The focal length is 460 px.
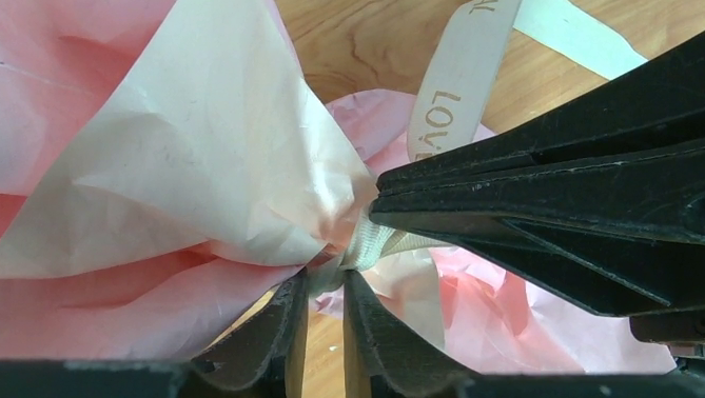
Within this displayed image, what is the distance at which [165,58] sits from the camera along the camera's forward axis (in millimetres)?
85

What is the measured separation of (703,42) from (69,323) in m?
0.17

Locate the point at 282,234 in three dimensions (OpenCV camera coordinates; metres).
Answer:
(-0.018, 0.009, 0.117)

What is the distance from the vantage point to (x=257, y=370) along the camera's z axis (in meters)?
0.07

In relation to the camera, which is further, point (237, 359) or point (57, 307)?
point (57, 307)

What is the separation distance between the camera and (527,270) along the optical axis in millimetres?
135

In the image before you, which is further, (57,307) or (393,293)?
(393,293)

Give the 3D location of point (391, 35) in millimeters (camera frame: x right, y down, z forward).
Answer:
(16, -70, 199)

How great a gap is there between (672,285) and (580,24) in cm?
20.3

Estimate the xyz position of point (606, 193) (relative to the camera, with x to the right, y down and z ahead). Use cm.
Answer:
(5.1, -0.1, 9.4)

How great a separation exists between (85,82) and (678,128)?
15.4 centimetres

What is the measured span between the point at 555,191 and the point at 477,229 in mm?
27

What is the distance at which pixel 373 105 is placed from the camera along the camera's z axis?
194mm

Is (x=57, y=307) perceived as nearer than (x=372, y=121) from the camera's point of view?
Yes

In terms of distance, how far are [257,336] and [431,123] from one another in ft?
0.33

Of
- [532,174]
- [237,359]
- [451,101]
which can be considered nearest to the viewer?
[237,359]

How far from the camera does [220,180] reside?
9.8 centimetres

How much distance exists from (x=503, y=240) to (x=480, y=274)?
0.407 ft

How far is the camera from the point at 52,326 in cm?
13.6

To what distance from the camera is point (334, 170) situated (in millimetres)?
129

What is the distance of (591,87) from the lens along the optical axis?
0.29 metres

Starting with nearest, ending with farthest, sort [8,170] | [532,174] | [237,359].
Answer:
[237,359], [532,174], [8,170]

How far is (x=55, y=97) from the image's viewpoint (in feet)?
0.44
